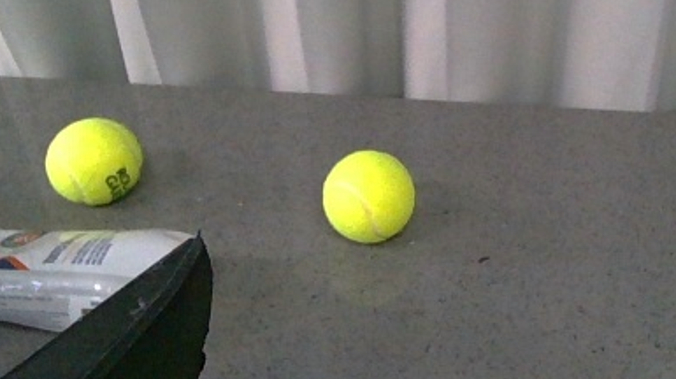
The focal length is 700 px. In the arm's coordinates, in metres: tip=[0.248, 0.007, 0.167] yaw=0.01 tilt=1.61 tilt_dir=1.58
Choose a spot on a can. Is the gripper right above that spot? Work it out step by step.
Can: at (14, 265)
Going straight down, the gripper lands: below the image
Offset right in the image ≈ -0.253 m
Offset up in the image ≈ 0.227 m
Image right, in the arm's axes = (cos(yaw), sin(yaw)) = (cos(0.01), sin(0.01)) = (1.000, 0.010)
Image up, in the arm's axes = (-sin(yaw), cos(yaw)) = (-0.010, 1.000)
Move = offset right × image right + offset up × image up = -0.253 × (1.000, 0.010) + 0.227 × (-0.010, 1.000) = (-0.255, 0.224) m
New position = tip + move = (0.248, 0.007) + (-0.255, 0.224) = (-0.007, 0.231) m
Distance to move = √((-0.255)² + 0.224²) = 0.339 m
Lined up (within 0.02 m)? 0.339 ≥ 0.02, so no
